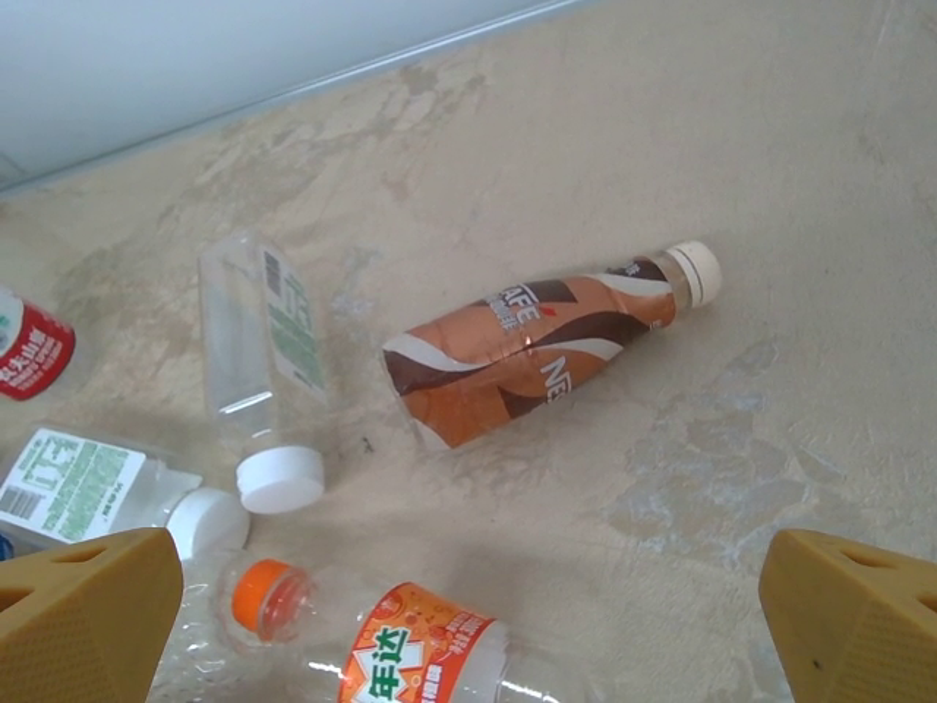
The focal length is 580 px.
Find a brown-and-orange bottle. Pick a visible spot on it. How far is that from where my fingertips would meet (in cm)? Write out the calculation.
Where the fingertips would meet: pixel (469, 556), depth: about 9.4 cm
Brown-and-orange bottle: pixel (473, 369), depth: about 25.0 cm
Ahead = object depth - fingertip depth = 25.0 - 9.4 = 15.6 cm
Right of the fingertips: about 0.3 cm
Down from the fingertips: about -2.4 cm
Total distance = sqrt(ahead^2 + right^2 + down^2) = sqrt(15.6^2 + 0.3^2 + (-2.4)^2) = 15.8 cm
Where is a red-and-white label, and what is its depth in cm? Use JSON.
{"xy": [37, 343], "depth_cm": 37.0}
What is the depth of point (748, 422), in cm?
26.1
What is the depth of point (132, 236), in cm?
47.9
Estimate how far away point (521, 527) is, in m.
0.269
